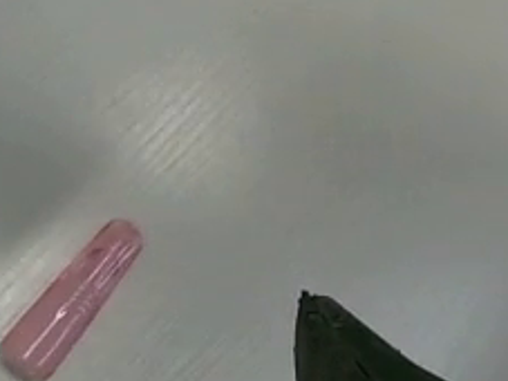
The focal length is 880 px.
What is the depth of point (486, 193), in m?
0.490
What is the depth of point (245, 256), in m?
0.436
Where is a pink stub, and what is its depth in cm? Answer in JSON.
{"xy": [57, 321], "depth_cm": 38.9}
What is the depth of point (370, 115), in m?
0.481
